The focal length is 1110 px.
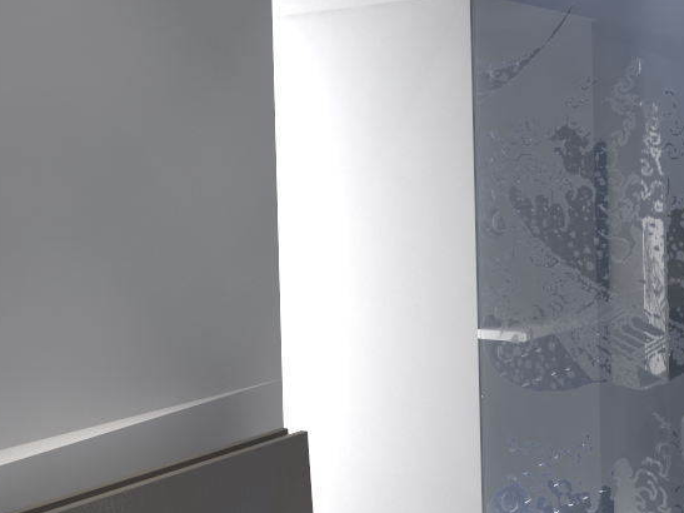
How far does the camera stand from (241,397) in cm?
273

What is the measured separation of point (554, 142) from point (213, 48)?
1211 millimetres

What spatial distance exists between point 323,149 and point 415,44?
534 mm

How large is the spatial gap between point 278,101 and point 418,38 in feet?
2.15

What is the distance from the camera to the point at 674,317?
3177 mm

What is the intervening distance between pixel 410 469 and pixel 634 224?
120cm

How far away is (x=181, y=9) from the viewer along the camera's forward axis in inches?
101

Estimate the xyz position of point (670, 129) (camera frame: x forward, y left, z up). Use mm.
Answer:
(3137, -953, 367)

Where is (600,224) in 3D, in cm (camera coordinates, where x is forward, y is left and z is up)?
(330, -78, 10)

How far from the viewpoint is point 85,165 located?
93.4 inches

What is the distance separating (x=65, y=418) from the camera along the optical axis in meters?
2.35

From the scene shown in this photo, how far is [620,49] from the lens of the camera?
321cm

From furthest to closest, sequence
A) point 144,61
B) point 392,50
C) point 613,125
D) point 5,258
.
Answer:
point 392,50 > point 613,125 > point 144,61 > point 5,258

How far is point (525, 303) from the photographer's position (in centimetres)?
348

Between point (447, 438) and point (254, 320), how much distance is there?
1192 millimetres

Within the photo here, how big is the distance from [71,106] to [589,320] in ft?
5.68

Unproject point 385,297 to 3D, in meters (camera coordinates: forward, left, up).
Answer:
(3.85, -0.15, -0.14)

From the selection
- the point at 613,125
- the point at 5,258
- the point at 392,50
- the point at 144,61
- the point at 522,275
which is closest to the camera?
the point at 5,258

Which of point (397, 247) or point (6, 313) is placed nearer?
point (6, 313)

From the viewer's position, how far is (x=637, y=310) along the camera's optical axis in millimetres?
3249

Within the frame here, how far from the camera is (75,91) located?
234cm

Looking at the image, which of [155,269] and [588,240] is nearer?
[155,269]
